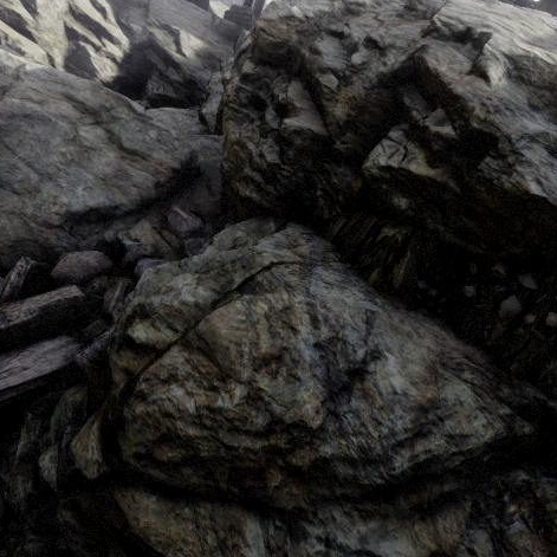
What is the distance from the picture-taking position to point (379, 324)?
3298 mm

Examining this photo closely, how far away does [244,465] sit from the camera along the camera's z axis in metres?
2.55

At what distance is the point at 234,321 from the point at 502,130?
2890mm

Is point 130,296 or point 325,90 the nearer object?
point 130,296

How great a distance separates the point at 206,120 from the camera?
10.8m

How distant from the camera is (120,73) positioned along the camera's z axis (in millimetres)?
15474

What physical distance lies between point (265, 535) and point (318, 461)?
610 millimetres

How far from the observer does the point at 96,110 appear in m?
7.36

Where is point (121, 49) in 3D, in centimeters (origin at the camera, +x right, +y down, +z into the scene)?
(-566, -830, 1533)

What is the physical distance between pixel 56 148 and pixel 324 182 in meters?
4.79

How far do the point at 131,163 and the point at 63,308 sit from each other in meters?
3.35

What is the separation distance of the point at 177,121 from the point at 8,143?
216 inches

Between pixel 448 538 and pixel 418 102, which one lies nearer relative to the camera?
pixel 448 538

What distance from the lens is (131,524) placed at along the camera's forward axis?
8.39 feet

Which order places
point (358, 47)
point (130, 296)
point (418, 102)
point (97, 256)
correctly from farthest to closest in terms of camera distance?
point (97, 256), point (358, 47), point (418, 102), point (130, 296)

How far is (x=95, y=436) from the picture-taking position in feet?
9.27

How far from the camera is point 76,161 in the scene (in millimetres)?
6950

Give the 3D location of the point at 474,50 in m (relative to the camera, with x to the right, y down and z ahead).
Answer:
(2.10, -2.41, 4.07)

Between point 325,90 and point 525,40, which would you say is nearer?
point 525,40

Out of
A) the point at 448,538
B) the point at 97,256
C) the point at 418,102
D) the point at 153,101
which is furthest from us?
the point at 153,101

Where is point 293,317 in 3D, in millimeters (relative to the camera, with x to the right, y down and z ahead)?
(136, 331, 3060)

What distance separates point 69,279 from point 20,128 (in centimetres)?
295

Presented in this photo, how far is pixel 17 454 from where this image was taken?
3932 mm
